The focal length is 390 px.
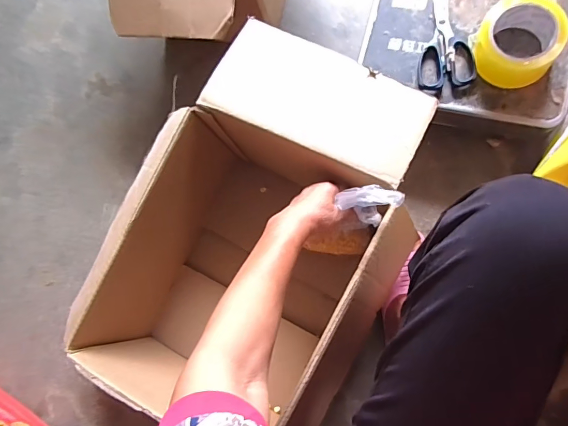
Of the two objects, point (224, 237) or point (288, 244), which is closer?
point (288, 244)

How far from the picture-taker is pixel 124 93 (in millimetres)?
844

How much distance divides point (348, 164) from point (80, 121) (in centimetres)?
61.8

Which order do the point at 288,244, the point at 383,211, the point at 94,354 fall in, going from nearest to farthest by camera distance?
1. the point at 288,244
2. the point at 383,211
3. the point at 94,354

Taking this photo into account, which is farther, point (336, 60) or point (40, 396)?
point (40, 396)

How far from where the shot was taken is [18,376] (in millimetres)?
760

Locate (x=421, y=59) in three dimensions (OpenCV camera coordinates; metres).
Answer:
(0.210, -0.227, 0.612)

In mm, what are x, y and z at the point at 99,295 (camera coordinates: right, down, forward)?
(-258, 120, 554)

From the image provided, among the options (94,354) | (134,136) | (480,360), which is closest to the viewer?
(480,360)

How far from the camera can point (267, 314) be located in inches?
13.67

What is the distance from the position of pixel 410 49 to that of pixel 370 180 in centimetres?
26.2

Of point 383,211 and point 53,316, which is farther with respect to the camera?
point 53,316

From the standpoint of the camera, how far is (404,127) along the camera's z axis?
516mm

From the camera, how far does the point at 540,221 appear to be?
0.759 ft

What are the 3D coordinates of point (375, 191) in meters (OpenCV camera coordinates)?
(0.105, -0.022, 0.442)

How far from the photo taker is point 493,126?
2.146 feet

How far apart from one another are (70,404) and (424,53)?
869 mm

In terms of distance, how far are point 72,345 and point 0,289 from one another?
390mm

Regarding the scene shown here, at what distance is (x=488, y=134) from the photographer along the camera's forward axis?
657 mm

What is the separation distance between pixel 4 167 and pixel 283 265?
0.759 meters

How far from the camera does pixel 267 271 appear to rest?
1.248 feet

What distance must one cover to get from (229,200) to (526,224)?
54.0 cm

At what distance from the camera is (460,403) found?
25.8 cm
